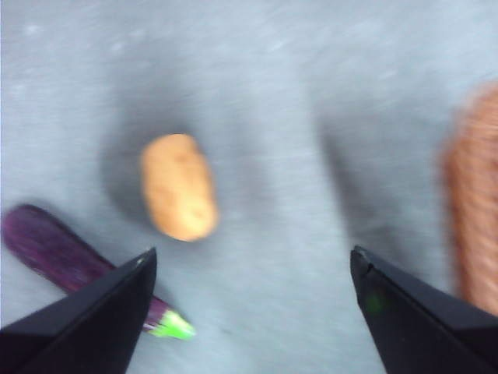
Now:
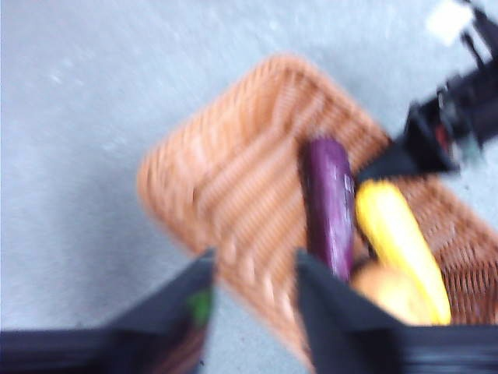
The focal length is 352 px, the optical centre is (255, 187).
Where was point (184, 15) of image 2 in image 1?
[288, 25]
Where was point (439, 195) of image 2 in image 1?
out of view
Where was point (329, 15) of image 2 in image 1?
[447, 87]
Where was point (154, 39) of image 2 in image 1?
[245, 42]
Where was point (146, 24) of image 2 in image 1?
[243, 19]
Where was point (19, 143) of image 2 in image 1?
[47, 118]
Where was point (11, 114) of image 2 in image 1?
[50, 76]
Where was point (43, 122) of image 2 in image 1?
[84, 101]
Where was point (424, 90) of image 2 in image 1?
out of view
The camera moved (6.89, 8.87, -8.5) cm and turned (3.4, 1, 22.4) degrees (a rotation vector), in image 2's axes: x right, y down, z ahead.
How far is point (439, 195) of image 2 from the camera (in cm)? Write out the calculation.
Same point in image 1: out of view, so can't triangulate
Depth ≈ 35.9 cm
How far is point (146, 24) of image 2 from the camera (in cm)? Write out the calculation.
Same point in image 1: (243, 19)
Lens distortion: small
Corrected for the turn = (243, 19) rotated by (-3.4, -1, -22.4) degrees = (180, 61)
Shift in y = 61 - 24 = 37 px
Pixels from centre = 61 - 187 = -126 px
Depth = (focal length * move down - pixels from centre * move ahead) / shift = (352 * 8.87 - (-126) * (-8.5)) / 37 = (3122.24 - 1071) / 37 = 2051.24 / 37 = 55.4 cm
